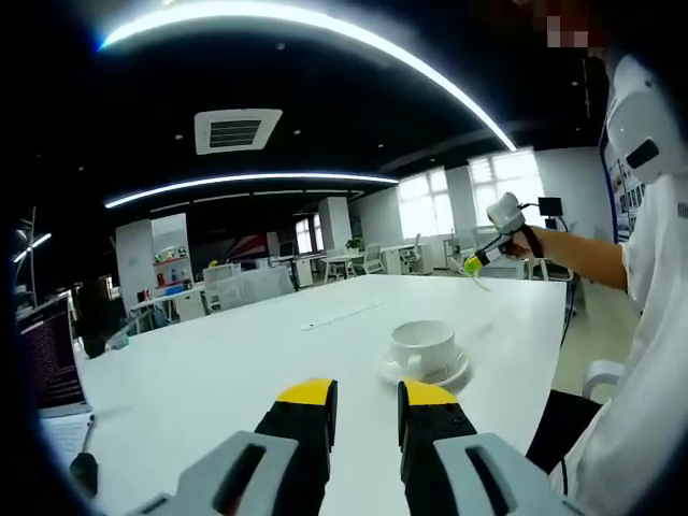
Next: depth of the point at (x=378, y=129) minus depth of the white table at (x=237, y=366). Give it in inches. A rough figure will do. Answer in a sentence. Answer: The difference in camera distance, the point at (x=378, y=129) minus the white table at (x=237, y=366), is 96 inches.
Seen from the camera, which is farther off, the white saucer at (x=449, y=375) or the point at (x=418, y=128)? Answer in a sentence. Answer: Out of the white saucer at (x=449, y=375) and the point at (x=418, y=128), the one further from the camera is the point at (x=418, y=128).
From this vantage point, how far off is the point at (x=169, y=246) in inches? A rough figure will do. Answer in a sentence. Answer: The distance between the lens and the point at (x=169, y=246) is 111 inches.
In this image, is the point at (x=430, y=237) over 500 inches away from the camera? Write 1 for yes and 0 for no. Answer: 0
